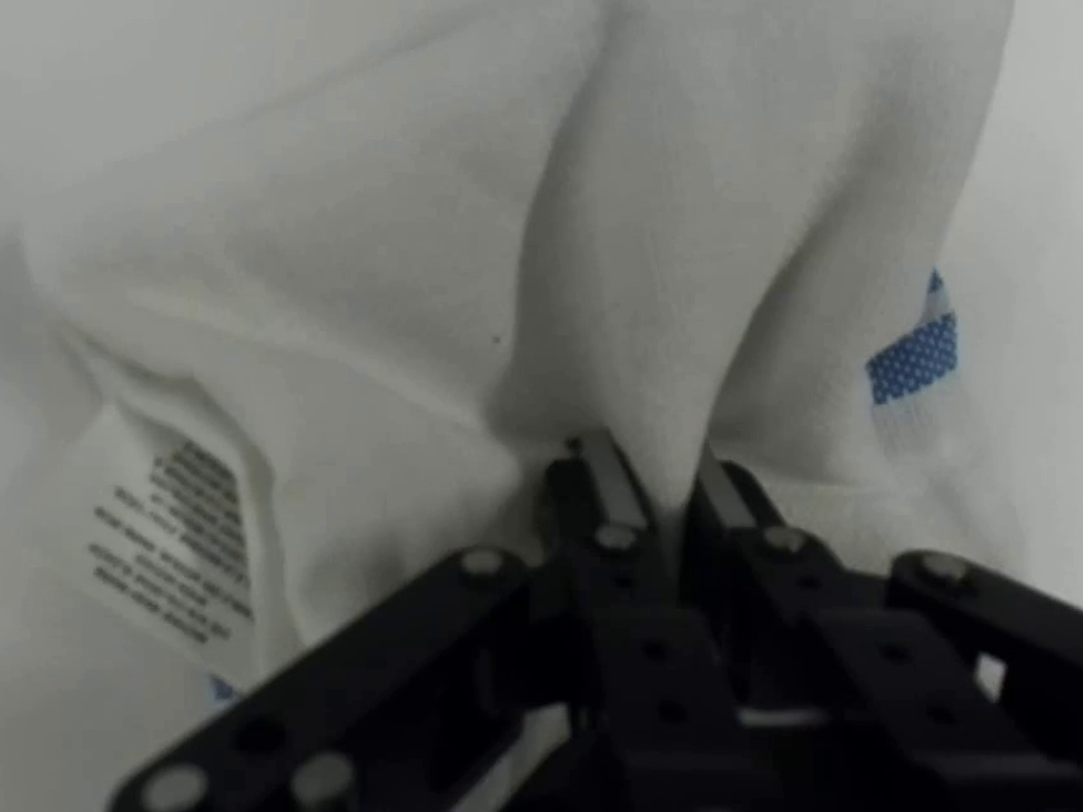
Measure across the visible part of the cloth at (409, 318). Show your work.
Actual size ≈ 14.5 cm
Endpoints: (88, 365), (940, 241)
Size in the image = √((940 - 88)² + (365 - 241)²) = 861 px
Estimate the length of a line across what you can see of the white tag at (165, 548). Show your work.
Actual size ≈ 3.5 cm
Endpoints: (123, 616), (221, 460)
Size in the image = √((221 - 123)² + (616 - 460)²) = 184 px
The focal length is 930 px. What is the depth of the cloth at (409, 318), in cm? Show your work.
Depth = focal length × actual size / size in the image = 930 × 14.5 / 861 = 15.7 cm
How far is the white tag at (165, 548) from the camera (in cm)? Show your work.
Depth = focal length × actual size / size in the image = 930 × 3.5 / 184 = 17.7 cm
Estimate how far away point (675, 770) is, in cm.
7.8
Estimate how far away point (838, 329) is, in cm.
15.9
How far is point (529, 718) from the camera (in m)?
0.126
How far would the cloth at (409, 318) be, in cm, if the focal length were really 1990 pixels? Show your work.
Depth = focal length × actual size / size in the image = 1990 × 14.5 / 861 = 33.5 cm
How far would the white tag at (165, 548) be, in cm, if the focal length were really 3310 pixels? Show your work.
Depth = focal length × actual size / size in the image = 3310 × 3.5 / 184 = 63.0 cm
